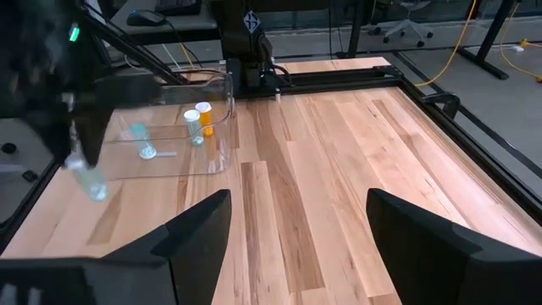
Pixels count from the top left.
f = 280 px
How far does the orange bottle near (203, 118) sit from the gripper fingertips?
17.1 in.
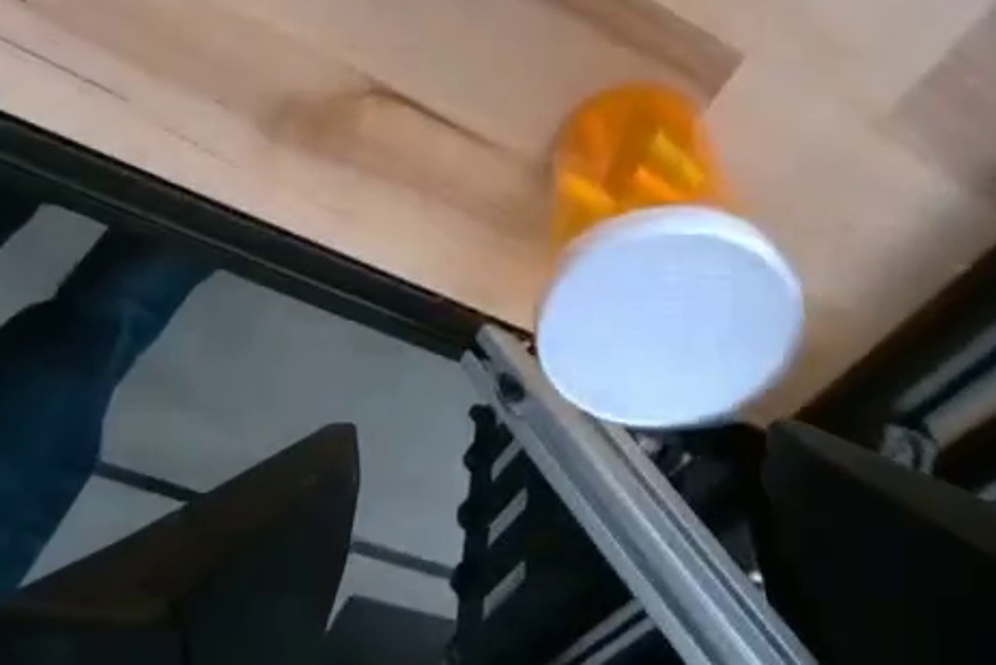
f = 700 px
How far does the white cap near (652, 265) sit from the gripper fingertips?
1.2 in.
